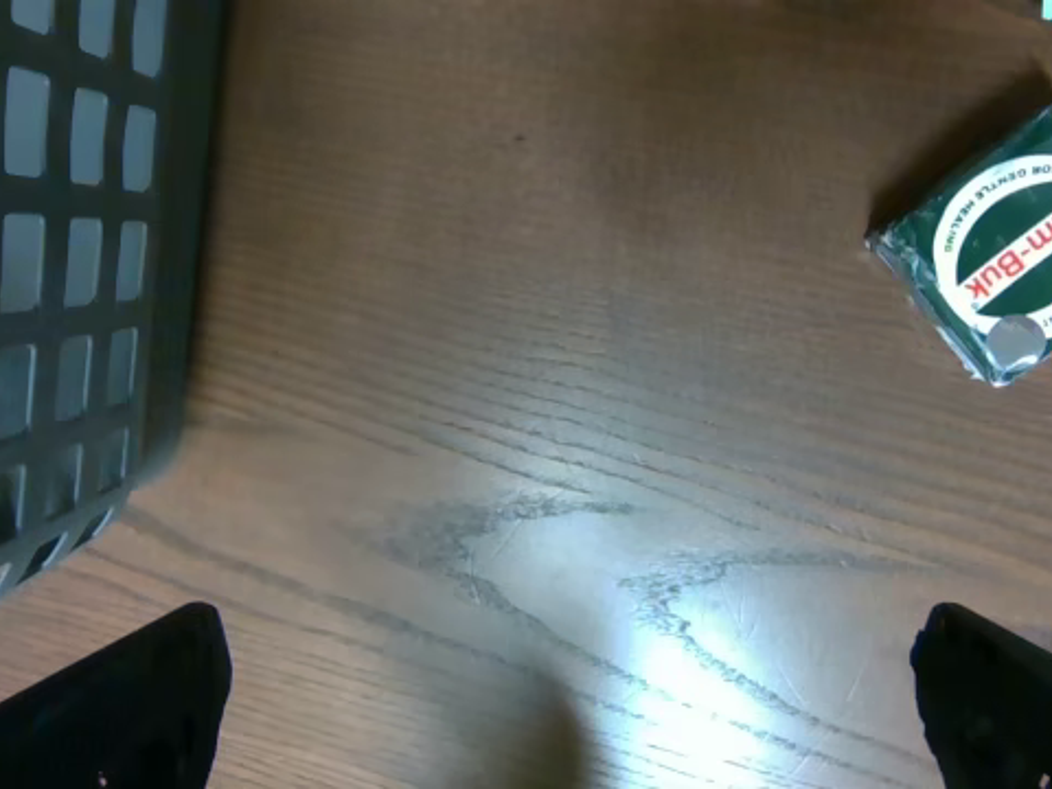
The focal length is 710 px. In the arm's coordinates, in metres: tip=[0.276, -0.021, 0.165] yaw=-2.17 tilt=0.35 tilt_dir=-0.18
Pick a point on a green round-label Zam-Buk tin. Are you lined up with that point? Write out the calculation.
Green round-label Zam-Buk tin: at (1033, 242)
Spot straight below the gripper: (630, 421)
Gap right in the picture ~ 0.122 m
Gap up in the picture ~ 0.065 m
Picture right, in the arm's axes = (cos(yaw), sin(yaw)) = (cos(-2.17), sin(-2.17)) = (-0.564, -0.826)
Picture up, in the arm's axes = (-sin(yaw), cos(yaw)) = (0.826, -0.564)
Move = gap right * picture right + gap up * picture up = 0.122 * (-0.564, -0.826) + 0.065 * (0.826, -0.564) = (-0.015, -0.137) m
Target = tip + move = (0.276, -0.021) + (-0.015, -0.137) = (0.261, -0.158) m
Distance to move = sqrt((-0.015)**2 + (-0.137)**2) = 0.138 m
Lined up (within 0.02 m)? 0.138 >= 0.02, so no
